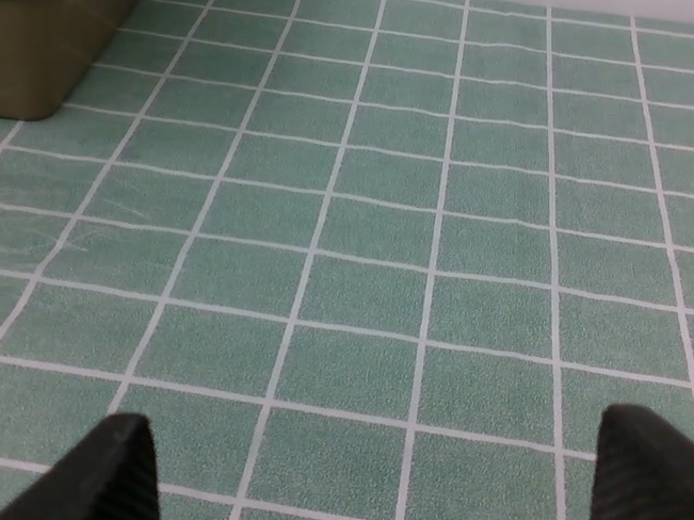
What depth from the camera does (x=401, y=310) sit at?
1.184 ft

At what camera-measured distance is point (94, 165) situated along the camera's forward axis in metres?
0.42

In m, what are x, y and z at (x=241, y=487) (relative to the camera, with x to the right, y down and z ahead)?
(-0.032, 0.069, 0.296)

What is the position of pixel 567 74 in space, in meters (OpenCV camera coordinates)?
(0.117, -0.099, 0.510)

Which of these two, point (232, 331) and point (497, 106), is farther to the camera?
point (497, 106)

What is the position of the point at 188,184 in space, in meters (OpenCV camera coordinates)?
(-0.068, -0.032, 0.412)

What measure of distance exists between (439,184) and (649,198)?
9.3 cm

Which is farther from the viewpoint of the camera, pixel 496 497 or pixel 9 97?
pixel 9 97

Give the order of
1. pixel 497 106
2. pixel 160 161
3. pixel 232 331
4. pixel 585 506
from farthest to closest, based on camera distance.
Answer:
pixel 497 106 → pixel 160 161 → pixel 232 331 → pixel 585 506

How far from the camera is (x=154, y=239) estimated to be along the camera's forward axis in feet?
1.25

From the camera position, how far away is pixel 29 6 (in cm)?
38.1

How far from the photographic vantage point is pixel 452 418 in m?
0.32

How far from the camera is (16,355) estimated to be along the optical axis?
33.1 centimetres

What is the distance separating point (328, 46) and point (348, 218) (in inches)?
6.01

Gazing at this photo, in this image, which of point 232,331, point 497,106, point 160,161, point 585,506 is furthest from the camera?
point 497,106

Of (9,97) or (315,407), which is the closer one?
(315,407)

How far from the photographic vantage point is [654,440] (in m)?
0.10

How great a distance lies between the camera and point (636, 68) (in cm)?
52.0

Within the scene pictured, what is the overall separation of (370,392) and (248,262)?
3.12 inches

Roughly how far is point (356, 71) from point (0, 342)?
241mm

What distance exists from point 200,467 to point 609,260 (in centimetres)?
18.8

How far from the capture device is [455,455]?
1.018ft

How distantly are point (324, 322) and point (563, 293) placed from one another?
94 millimetres
